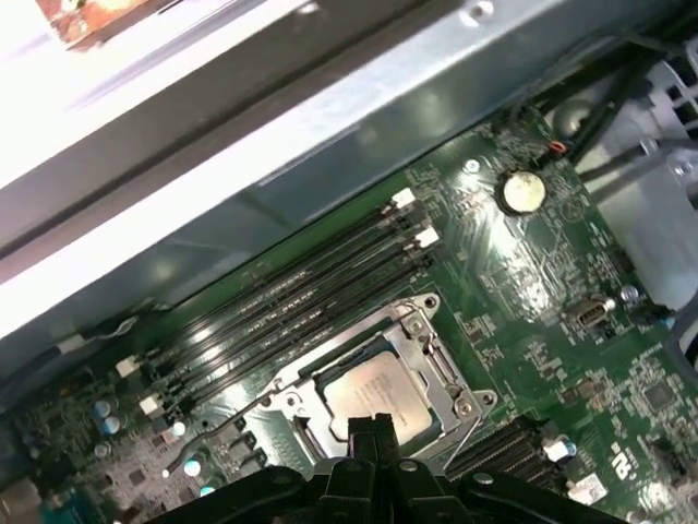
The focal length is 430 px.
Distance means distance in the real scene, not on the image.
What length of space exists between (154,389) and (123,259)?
0.157 m

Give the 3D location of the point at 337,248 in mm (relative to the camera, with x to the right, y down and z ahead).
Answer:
(-4, -9, 210)

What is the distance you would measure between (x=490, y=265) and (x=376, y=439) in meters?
0.113

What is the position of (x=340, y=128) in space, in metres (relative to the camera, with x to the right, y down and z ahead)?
(-0.001, -0.020, 0.063)

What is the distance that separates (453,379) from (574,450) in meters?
0.069

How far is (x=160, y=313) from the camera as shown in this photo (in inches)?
8.16

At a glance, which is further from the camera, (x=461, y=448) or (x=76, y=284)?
(x=461, y=448)

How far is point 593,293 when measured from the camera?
0.702 ft

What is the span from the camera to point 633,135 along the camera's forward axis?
9.08 inches

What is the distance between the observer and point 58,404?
0.694ft

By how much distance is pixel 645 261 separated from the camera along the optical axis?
22.7cm

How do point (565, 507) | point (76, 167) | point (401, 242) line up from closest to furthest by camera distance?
1. point (76, 167)
2. point (565, 507)
3. point (401, 242)

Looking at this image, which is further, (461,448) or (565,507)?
(461,448)

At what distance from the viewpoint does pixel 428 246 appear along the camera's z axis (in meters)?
0.211

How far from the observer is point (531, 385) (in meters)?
0.213

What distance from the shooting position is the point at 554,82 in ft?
0.738

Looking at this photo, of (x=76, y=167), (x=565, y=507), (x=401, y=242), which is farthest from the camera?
(x=401, y=242)

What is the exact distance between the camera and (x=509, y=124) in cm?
21.2

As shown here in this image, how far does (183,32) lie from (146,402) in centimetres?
19.4

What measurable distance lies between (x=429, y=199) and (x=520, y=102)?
0.191 feet

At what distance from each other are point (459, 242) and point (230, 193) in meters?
0.166

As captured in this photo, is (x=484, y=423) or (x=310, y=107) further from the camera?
(x=484, y=423)

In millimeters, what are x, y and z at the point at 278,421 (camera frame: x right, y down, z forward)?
(-33, 76, 212)
